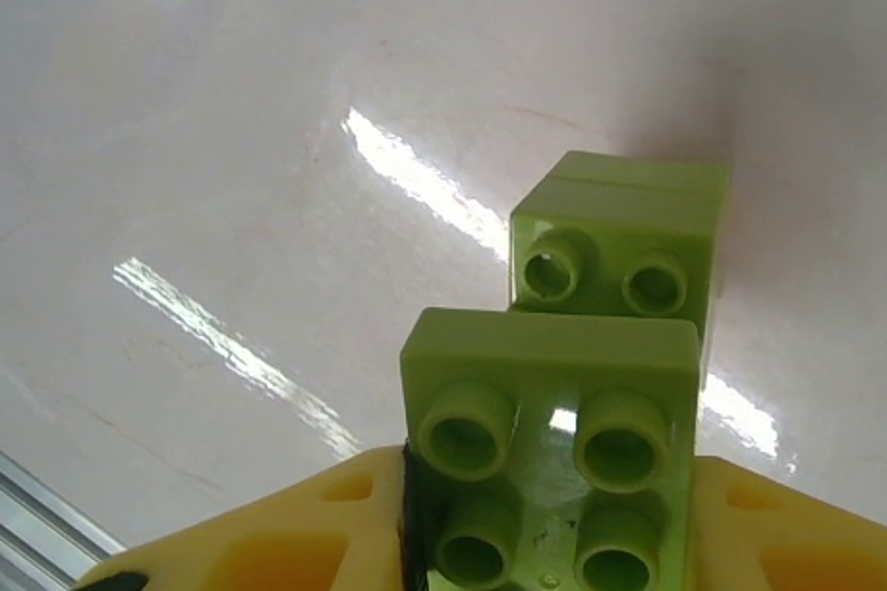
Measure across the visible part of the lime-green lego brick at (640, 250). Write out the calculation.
Physical size ≈ 3.0 cm
Endpoints: (513, 232), (714, 261)
Size in pixels = √((714 − 513)² + (261 − 232)²) = 203 px
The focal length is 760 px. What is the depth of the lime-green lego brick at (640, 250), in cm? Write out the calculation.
Depth = focal length × physical size ÷ size in pixels = 760 × 3.0 ÷ 203 = 11.2 cm
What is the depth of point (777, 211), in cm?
18.3
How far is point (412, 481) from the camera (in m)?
0.08
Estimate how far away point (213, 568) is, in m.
0.07
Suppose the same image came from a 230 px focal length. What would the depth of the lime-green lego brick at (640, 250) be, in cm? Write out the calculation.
Depth = focal length × physical size ÷ size in pixels = 230 × 3.0 ÷ 203 = 3.4 cm
